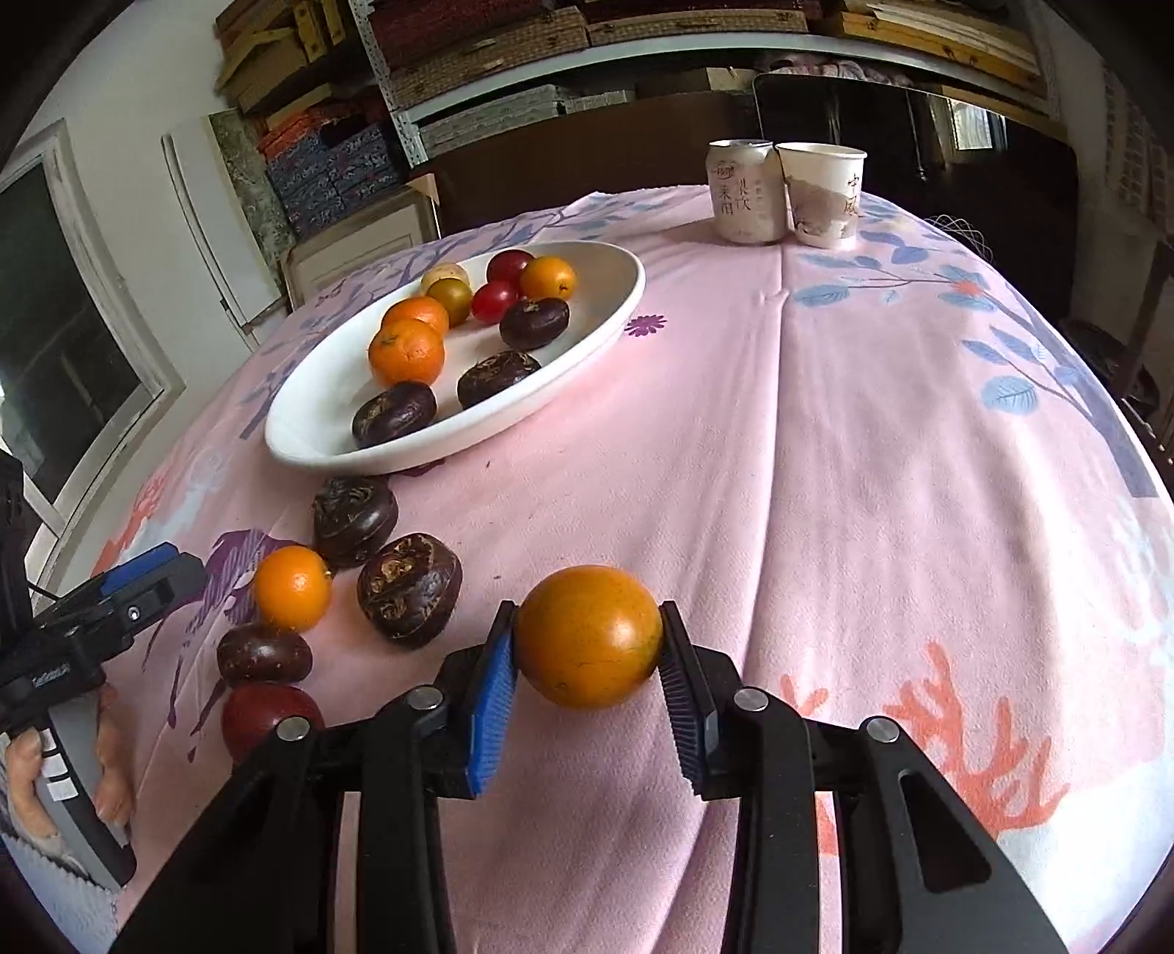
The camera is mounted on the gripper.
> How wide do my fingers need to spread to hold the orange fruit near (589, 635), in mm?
It's about 35 mm across.
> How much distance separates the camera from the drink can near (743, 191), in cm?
I'd estimate 28 cm.
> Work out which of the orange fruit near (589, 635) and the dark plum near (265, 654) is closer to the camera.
Closer: the orange fruit
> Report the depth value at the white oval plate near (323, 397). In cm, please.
Depth: 28 cm.
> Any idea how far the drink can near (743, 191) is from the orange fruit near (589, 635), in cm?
35 cm
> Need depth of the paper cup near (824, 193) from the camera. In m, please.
Maybe 0.25 m.
